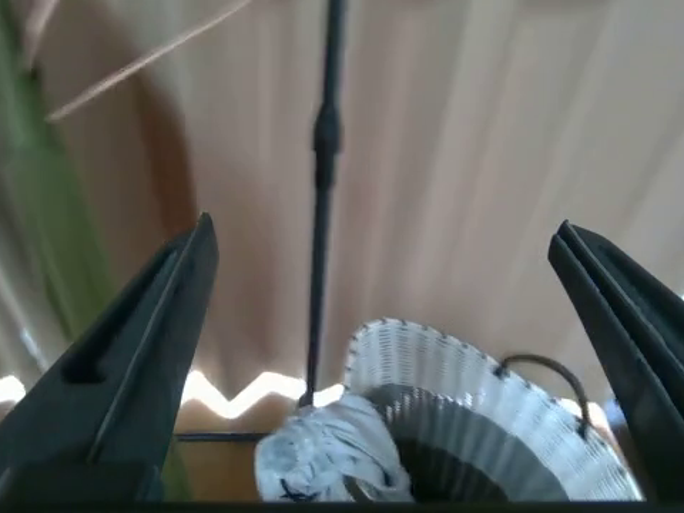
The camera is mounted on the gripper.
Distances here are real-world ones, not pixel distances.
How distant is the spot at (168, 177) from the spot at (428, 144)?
42.9 centimetres

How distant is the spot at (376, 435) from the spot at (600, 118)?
62.3 centimetres

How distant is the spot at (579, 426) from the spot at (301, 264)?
54.6 centimetres

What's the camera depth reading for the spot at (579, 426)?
67.2 centimetres

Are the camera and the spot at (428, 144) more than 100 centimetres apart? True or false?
false

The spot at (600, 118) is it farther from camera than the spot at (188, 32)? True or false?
true

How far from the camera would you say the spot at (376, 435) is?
61.2 centimetres

